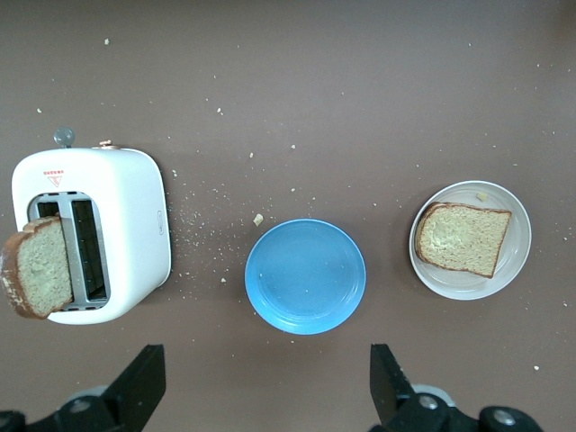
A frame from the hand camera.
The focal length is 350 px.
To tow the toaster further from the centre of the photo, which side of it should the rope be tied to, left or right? Left.
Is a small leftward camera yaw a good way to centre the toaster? Yes.
